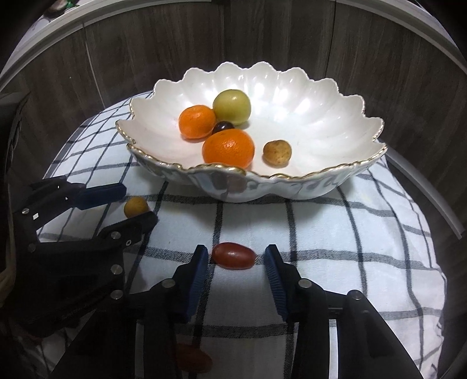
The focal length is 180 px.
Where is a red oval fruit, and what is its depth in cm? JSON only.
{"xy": [231, 255], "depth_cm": 11.7}
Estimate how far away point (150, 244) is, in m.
0.134
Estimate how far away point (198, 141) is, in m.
0.201
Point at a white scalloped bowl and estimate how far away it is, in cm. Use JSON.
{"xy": [329, 134], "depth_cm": 19.6}
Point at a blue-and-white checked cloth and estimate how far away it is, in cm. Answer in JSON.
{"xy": [364, 236], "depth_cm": 12.9}
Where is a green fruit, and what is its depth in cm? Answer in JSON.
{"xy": [231, 105], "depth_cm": 18.6}
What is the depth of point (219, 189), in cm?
10.2
